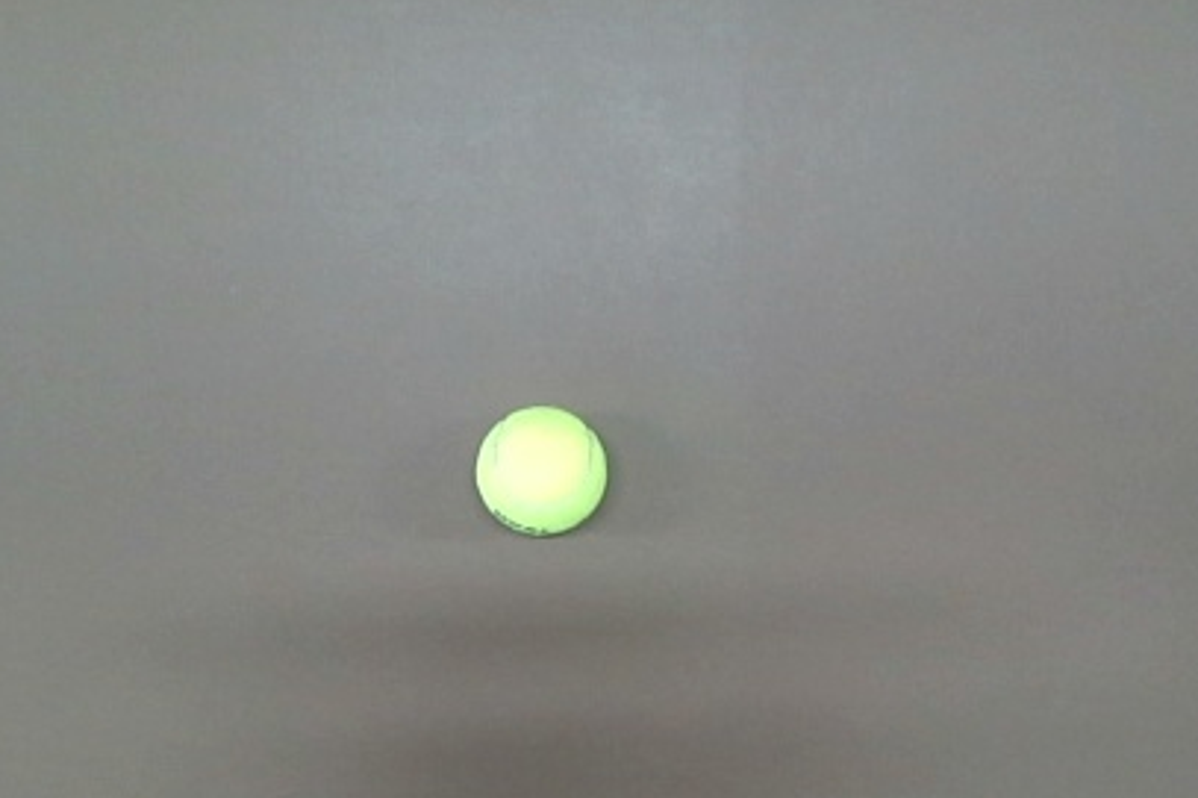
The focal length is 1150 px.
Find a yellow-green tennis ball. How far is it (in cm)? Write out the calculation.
Pixel: (543, 457)
Edges: (475, 471), (604, 471)
Span in the image = 604 - 475 = 129 px
Physical span ≈ 6.6 cm
Depth = focal length · physical span / span in the image = 1150 · 6.6 / 129 = 58.8 cm
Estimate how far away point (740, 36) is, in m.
0.585
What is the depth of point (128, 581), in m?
0.624
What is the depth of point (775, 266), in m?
0.603
